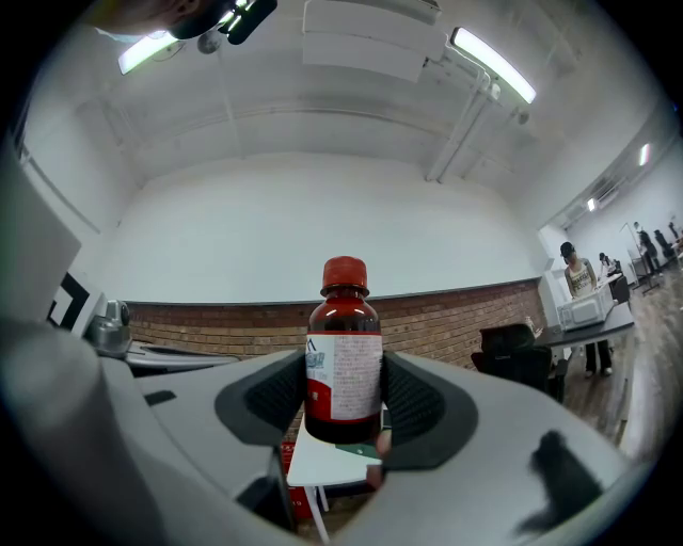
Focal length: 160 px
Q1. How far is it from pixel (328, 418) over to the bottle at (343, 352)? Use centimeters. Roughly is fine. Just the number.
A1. 4

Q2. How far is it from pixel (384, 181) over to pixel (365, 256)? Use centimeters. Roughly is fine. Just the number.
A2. 97

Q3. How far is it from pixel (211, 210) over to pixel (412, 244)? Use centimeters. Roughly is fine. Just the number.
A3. 174

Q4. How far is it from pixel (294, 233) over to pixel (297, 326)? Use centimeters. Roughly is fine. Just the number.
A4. 66

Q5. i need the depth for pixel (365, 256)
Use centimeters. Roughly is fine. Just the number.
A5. 113

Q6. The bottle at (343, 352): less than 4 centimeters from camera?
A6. no

